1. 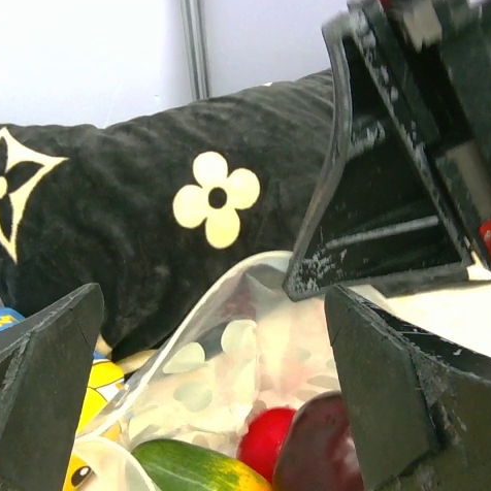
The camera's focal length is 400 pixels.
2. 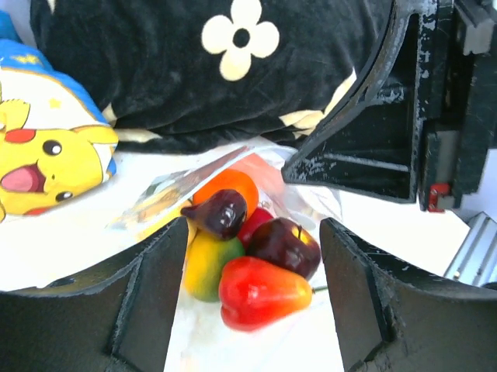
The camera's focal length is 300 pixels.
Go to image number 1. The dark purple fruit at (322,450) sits 16 cm from the gripper's fingertips.
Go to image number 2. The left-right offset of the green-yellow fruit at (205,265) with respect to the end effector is 5 cm to the left.
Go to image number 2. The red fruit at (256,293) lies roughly 12 cm from the fingertips.
